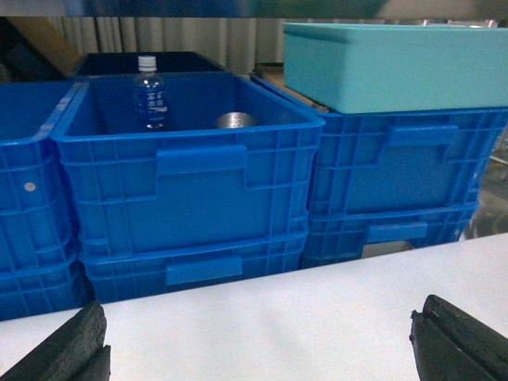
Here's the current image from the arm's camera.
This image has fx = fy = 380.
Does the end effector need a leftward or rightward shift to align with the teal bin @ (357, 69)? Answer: My answer: right.
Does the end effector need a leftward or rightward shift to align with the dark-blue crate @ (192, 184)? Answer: My answer: left.
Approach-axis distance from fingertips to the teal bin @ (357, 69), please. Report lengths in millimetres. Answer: 423 mm forward.
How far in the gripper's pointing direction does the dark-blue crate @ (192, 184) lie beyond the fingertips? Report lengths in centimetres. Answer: Around 33.9 cm forward.
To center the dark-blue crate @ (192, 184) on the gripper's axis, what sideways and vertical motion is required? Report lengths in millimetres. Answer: Move 52 mm left and 111 mm down.
